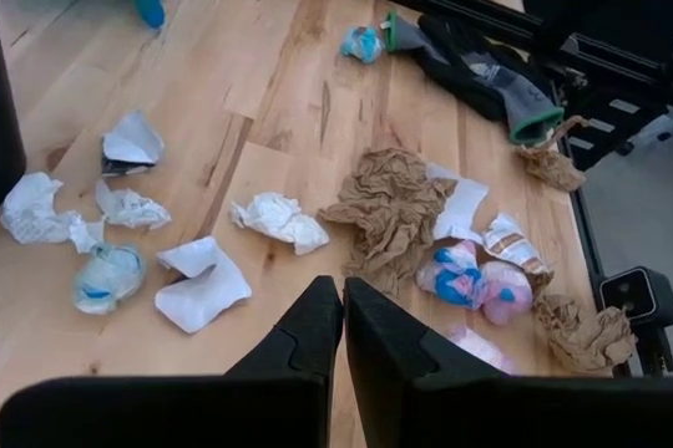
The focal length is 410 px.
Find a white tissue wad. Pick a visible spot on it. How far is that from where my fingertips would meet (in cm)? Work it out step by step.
Where the fingertips would meet: pixel (342, 299), depth ~ 11.0 cm
White tissue wad: pixel (192, 300), depth ~ 28.0 cm
Ahead = object depth - fingertip depth = 28.0 - 11.0 = 17.0 cm
Right of the fingertips ~ -8.8 cm
Down from the fingertips ~ 3.1 cm
Straight-line distance = sqrt(ahead**2 + right**2 + down**2) = sqrt(17.0**2 + (-8.8)**2 + 3.1**2) = 19.4 cm
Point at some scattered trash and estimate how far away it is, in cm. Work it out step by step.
Location: (109, 280)
Edges: (89, 312), (128, 247)
Span in the image = sqrt((128 - 89)**2 + (312 - 247)**2) = 76 px
Physical span ~ 4.6 cm
Depth = focal length * physical span / span in the image = 410 * 4.6 / 76 = 24.8 cm
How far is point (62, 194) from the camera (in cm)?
30.6
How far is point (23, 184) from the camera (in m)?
0.280
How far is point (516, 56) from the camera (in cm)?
54.3
